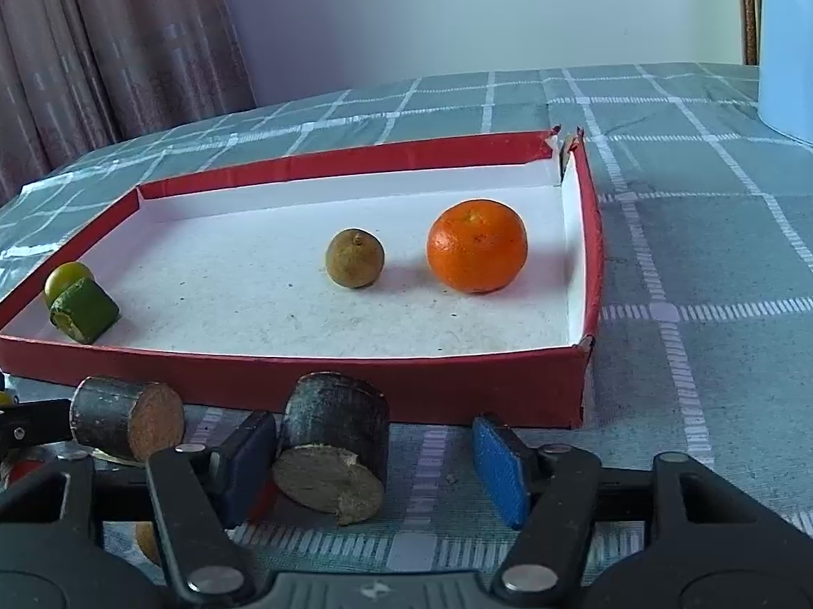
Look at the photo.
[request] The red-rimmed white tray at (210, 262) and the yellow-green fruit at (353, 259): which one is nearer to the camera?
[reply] The yellow-green fruit.
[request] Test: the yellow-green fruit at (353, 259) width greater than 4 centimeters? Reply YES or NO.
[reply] NO.
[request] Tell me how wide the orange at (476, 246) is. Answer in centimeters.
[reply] 4.3 centimeters.
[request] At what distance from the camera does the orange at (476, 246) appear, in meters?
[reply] 0.217 meters.
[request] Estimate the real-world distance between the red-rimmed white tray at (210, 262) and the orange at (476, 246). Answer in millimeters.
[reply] 172 millimeters.
